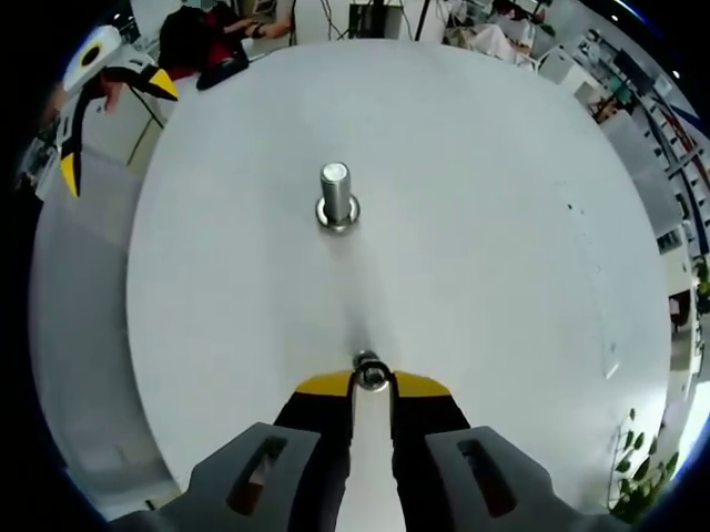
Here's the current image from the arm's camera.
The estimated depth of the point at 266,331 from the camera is 6.8 inches.
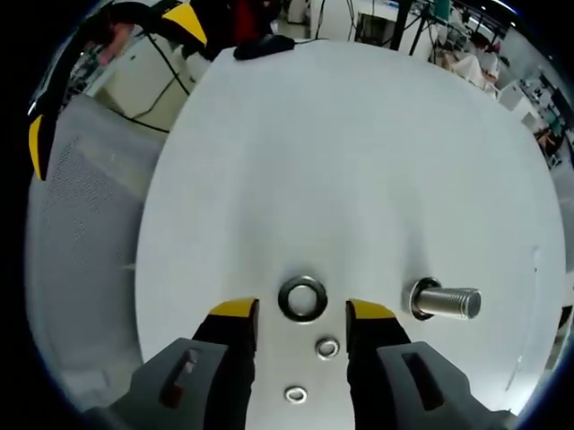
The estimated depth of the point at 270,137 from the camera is 6.8 inches.
